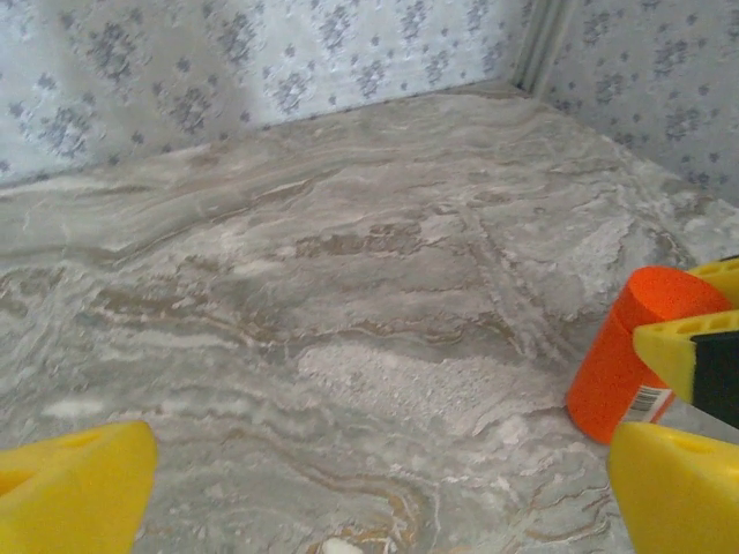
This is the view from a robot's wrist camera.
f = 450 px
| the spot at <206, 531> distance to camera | 9 inches |
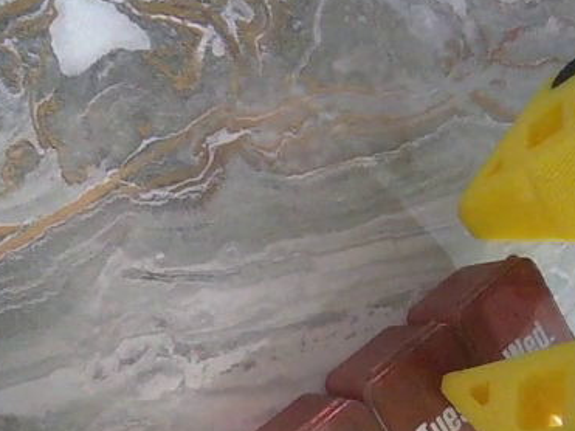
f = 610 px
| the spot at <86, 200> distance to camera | 5 inches |
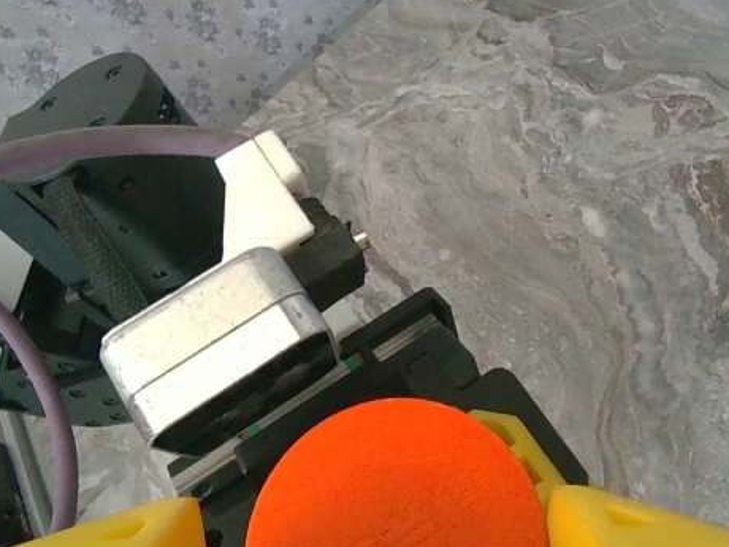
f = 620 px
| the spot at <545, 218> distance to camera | 19 inches |
